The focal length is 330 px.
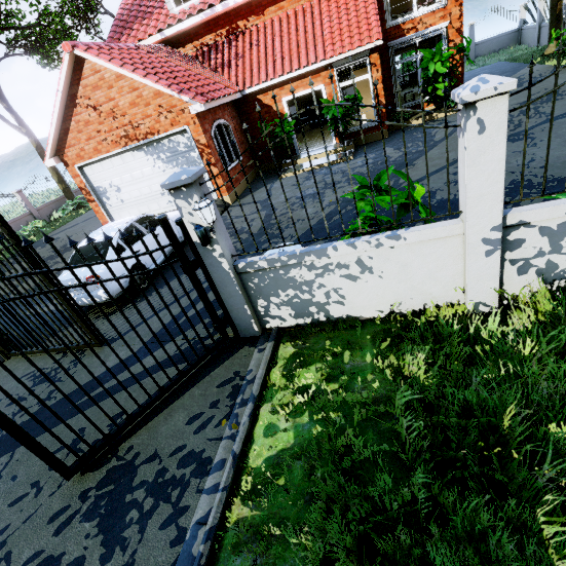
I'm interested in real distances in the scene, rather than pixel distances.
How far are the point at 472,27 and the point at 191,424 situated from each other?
33056 mm

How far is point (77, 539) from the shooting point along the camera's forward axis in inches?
129

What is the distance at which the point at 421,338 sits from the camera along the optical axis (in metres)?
4.16

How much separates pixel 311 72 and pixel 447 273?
1197 cm

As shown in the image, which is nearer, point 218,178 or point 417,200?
point 417,200

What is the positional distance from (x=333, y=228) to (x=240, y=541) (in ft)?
20.6

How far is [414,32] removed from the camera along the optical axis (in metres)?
13.4

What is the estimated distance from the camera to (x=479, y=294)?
13.3 ft

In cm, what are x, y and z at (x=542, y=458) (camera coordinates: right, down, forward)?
(209, 142, 256)

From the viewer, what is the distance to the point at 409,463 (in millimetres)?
2950

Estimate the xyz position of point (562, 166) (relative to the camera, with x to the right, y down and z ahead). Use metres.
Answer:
(5.79, -2.39, 6.83)

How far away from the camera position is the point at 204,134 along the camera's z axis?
445 inches

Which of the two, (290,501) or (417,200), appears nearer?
(290,501)

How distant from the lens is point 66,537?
3.33 metres

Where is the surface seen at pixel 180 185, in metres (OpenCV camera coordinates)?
(-1.23, -1.16, 4.01)

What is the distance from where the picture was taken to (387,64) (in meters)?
14.1

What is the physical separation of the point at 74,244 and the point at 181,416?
244 cm

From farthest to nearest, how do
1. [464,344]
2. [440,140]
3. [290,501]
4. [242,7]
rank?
[242,7], [440,140], [464,344], [290,501]

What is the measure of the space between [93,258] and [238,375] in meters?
5.47

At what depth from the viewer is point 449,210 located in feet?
12.3

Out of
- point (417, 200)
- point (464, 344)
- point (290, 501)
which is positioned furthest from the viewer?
point (417, 200)

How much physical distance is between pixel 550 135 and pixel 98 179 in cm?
1419

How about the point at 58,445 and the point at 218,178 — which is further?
the point at 218,178
